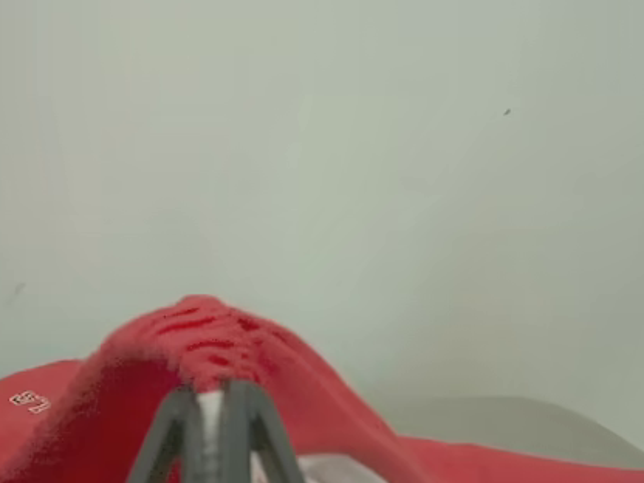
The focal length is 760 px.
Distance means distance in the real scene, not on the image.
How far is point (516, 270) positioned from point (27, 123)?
53.8 centimetres

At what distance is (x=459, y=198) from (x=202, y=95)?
0.295 m

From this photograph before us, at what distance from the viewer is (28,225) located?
46.4 cm

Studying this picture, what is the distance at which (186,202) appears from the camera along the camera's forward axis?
21.07 inches

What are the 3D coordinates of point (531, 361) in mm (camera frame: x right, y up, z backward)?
(244, -142, -911)

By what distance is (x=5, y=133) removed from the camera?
0.436 metres

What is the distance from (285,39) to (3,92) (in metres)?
0.197

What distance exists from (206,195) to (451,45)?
0.769ft

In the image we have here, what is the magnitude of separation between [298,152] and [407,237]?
162 millimetres

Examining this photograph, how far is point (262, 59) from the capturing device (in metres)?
0.535

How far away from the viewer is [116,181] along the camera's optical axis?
1.622 ft

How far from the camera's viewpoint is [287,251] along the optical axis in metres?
0.615

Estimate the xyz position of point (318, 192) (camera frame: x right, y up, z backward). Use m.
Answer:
(-0.004, 0.037, -0.611)

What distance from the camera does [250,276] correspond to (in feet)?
1.961

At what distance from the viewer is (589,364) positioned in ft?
3.250

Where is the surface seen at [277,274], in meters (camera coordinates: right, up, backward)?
(-0.035, -0.027, -0.618)

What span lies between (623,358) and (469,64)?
552 mm

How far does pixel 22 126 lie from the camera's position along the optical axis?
0.442 meters
